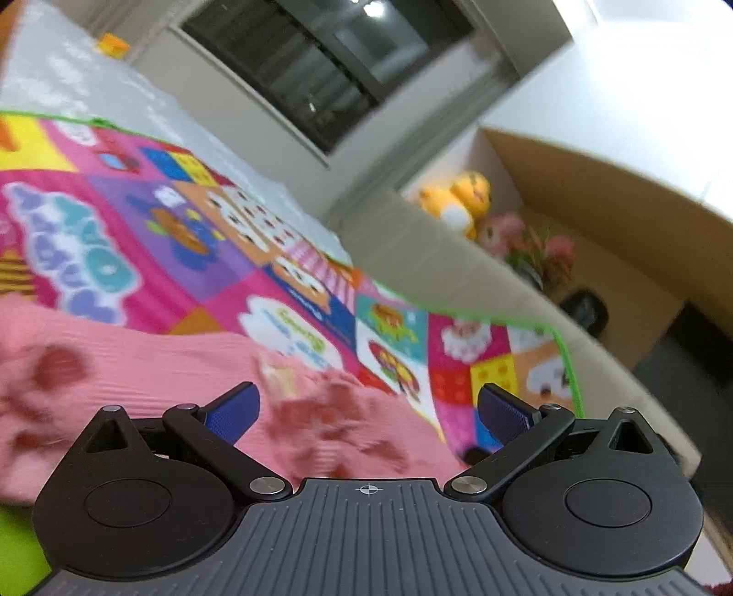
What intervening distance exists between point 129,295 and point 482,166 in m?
1.625

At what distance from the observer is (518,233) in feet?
4.625

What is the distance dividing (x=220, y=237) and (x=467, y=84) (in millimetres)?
2292

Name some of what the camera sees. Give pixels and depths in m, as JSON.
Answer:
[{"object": "yellow plush duck", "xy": [458, 202], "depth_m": 1.388}, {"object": "bright cartoon play mat", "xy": [193, 239], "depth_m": 0.349}]

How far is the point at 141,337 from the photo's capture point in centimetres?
18.2

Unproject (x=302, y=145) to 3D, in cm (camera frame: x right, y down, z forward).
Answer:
(-40.8, -98.5, 196.6)

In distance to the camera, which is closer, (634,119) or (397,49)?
(634,119)

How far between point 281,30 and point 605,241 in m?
2.178

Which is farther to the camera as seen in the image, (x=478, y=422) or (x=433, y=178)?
(x=433, y=178)

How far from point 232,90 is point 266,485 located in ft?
7.191

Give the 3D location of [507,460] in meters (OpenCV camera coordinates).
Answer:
(0.032, 0.036, 0.068)

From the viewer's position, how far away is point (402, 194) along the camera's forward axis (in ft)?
4.877

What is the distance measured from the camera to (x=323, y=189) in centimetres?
214.2

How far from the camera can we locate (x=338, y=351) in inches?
17.85

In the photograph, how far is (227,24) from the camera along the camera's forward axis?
1480mm

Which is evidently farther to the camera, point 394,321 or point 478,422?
point 394,321

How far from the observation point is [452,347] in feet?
2.472

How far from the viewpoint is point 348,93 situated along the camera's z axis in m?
1.974
